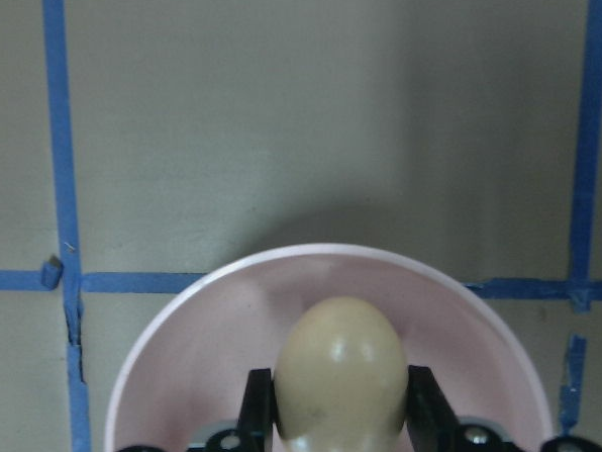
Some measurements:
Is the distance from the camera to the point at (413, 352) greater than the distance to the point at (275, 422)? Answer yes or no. Yes.
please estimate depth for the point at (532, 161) 22.2 cm.
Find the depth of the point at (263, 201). 23.0 cm.
